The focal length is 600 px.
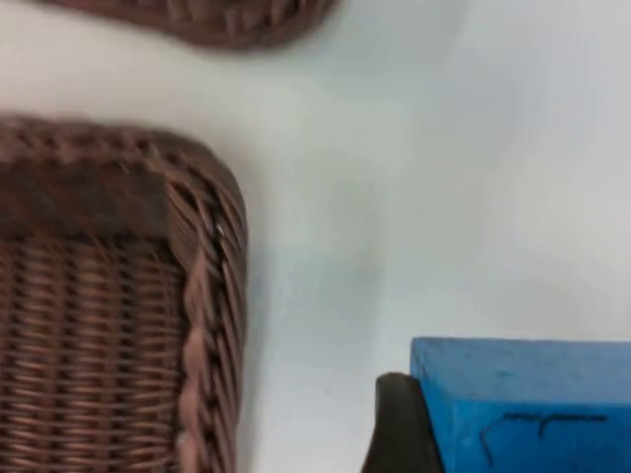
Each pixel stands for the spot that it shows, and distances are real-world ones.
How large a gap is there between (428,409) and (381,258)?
17.0 centimetres

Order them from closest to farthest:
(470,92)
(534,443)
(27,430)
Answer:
(534,443), (27,430), (470,92)

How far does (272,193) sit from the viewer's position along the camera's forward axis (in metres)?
0.273

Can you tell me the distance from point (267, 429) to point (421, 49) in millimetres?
184

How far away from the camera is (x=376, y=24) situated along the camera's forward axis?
0.280 m

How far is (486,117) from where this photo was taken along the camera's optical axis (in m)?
0.272

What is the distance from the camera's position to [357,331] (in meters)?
0.263

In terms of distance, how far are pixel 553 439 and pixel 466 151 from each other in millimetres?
206

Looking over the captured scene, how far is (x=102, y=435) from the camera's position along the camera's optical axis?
0.249 m

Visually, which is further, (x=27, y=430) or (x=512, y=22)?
(x=512, y=22)

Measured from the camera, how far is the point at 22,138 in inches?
8.39

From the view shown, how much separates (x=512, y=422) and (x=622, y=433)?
15mm

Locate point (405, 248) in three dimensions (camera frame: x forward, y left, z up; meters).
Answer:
(0.267, -0.041, 0.002)

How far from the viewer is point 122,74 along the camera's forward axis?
28.4cm

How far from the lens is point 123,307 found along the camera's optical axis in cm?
25.6

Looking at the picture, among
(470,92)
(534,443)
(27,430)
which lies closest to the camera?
(534,443)

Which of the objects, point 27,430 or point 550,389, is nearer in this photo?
point 550,389

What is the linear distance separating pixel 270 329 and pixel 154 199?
78mm

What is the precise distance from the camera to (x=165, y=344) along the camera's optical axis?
25.2 centimetres

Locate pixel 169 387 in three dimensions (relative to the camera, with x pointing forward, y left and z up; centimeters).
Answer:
(25.0, 6.0, -5.6)

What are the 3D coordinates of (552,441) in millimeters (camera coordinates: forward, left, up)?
(81, -32, -25)

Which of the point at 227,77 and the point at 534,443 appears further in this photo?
the point at 227,77

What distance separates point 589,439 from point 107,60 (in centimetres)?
27.0
